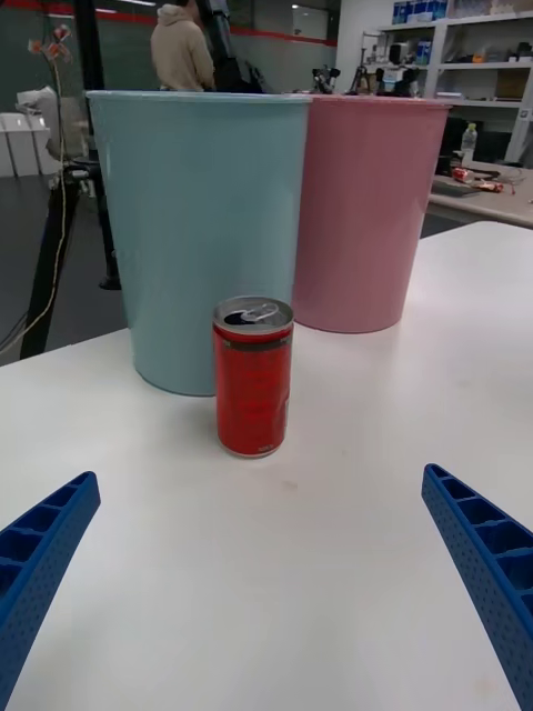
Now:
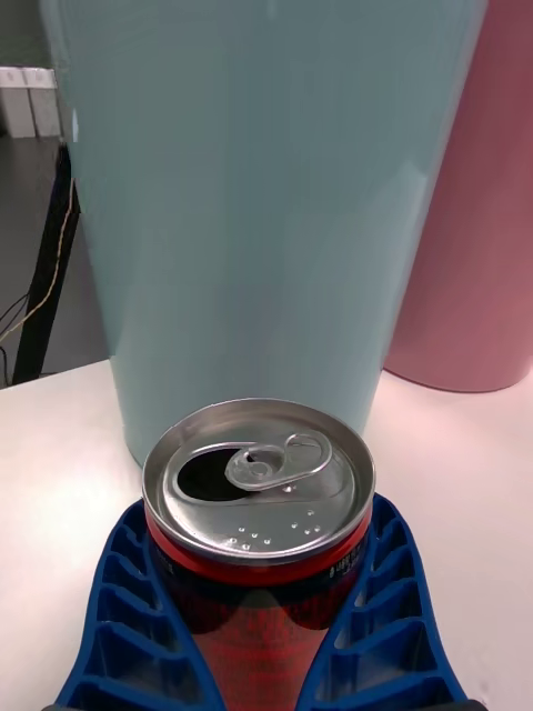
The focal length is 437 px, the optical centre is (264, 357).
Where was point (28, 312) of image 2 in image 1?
[28, 326]
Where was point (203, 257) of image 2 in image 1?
[183, 244]
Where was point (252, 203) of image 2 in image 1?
[204, 218]
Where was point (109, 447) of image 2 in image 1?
[127, 377]
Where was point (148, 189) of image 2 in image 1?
[156, 214]
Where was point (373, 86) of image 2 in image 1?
[251, 166]
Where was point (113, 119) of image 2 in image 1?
[139, 185]
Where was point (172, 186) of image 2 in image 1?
[167, 212]
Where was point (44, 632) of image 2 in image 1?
[110, 453]
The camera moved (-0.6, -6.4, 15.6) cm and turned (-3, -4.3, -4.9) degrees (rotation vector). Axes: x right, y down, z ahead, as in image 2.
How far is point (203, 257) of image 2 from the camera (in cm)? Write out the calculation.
In image 1: (183, 244)
Lens distortion: small
Corrected for the turn = (183, 244) rotated by (3, 4.3, 4.9) degrees = (226, 215)
Parallax in y = 215 - 257 = -42 px
Pixels from centre = 215 - 357 = -142 px
Depth = (focal length × move down - pixels from centre × move ahead) / parallax = (437 × (-6.4) - (-142) × 15.6) / (-42) = (-2796.8 - (-2215.2)) / (-42) = -581.6 / (-42) = 13.8 cm
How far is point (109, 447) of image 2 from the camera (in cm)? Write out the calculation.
In image 1: (127, 377)
Lens distortion: small
Corrected for the turn = (127, 377) rotated by (3, 4.3, 4.9) degrees = (162, 344)
Parallax in y = 344 - 447 = -103 px
Pixels from centre = 344 - 357 = -13 px
Depth = (focal length × move down - pixels from centre × move ahead) / parallax = (437 × (-6.4) - (-13) × 15.6) / (-103) = (-2796.8 - (-202.8)) / (-103) = -2594 / (-103) = 25.2 cm
